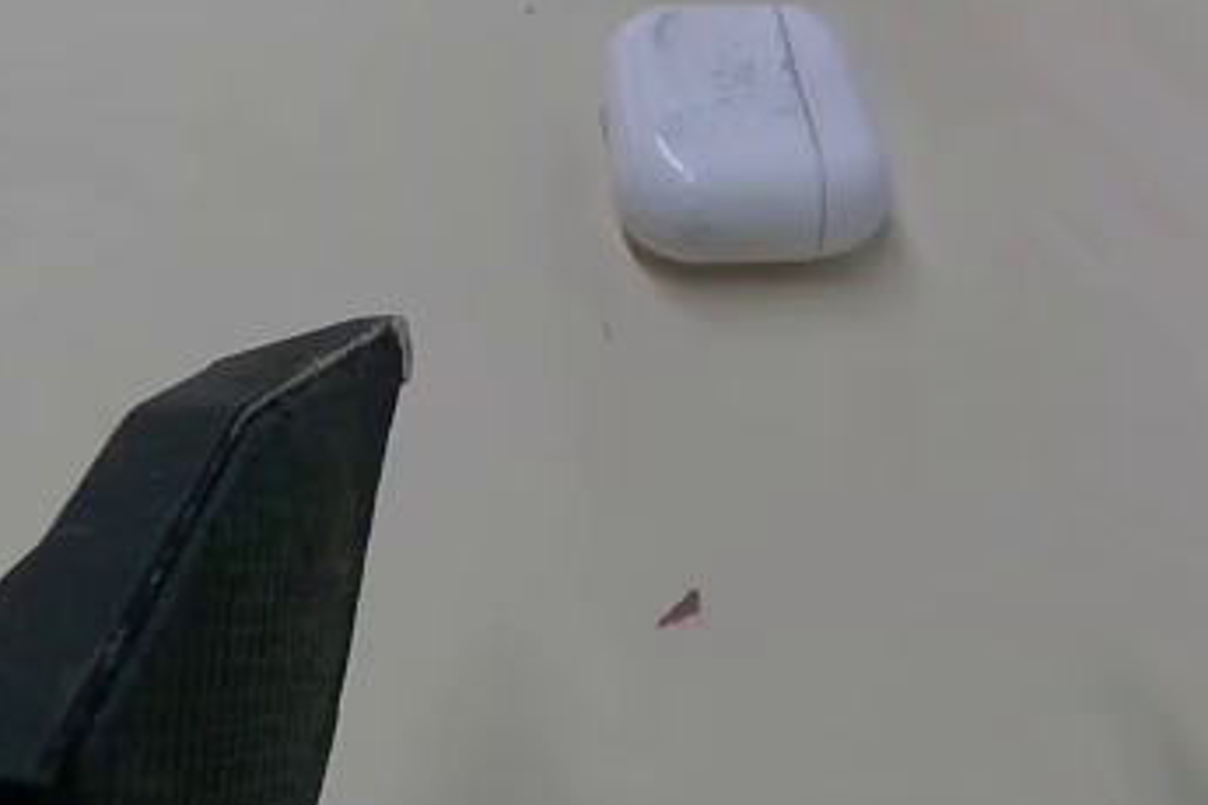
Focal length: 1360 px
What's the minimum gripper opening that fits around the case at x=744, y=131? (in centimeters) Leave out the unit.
4
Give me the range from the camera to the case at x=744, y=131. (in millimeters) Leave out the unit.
220
